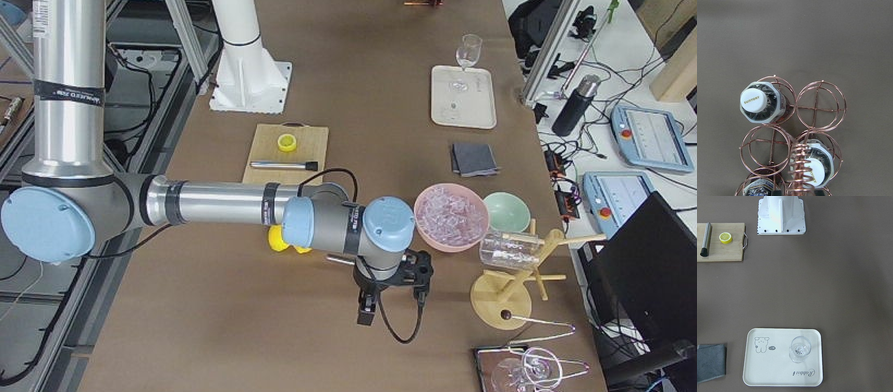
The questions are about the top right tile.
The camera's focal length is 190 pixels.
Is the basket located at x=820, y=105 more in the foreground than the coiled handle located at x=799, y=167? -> no
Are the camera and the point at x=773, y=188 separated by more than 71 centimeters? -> no
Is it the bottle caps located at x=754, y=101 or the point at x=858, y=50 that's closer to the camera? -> the bottle caps located at x=754, y=101
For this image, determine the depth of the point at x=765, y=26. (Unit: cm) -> approx. 46.3 centimeters
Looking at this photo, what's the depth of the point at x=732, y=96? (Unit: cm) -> approx. 44.8 centimeters
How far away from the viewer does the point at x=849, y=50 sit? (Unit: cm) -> approx. 45.2 centimeters
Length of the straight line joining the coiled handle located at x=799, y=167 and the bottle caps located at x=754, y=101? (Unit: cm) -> approx. 9.7 centimeters
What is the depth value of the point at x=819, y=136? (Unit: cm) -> approx. 43.3 centimeters
